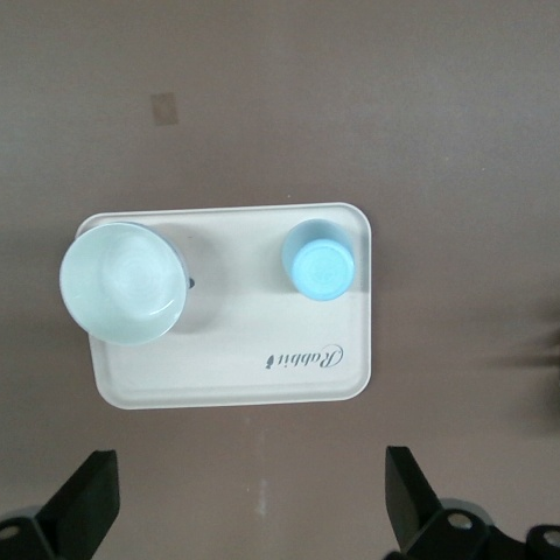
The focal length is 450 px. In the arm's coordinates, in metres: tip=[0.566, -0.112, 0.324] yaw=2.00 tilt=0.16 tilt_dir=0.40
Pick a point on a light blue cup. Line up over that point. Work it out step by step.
Light blue cup: pixel (124, 280)
Going straight down, the gripper lands at: (273, 266)
Offset right in the image ~ -0.156 m
Offset up in the image ~ -0.009 m
Image right, in the arm's axes = (cos(yaw), sin(yaw)) = (cos(2.00), sin(2.00)) = (-0.416, 0.909)
Image up, in the arm's axes = (-sin(yaw), cos(yaw)) = (-0.909, -0.416)
Move = offset right * image right + offset up * image up = -0.156 * (-0.416, 0.909) + (-0.009) * (-0.909, -0.416) = (0.073, -0.138) m
Target = tip + move = (0.566, -0.112) + (0.073, -0.138) = (0.639, -0.250) m
Distance to move = sqrt(0.073**2 + (-0.138)**2) = 0.156 m
Lined up already (within 0.02 m)? 0.156 >= 0.02, so no
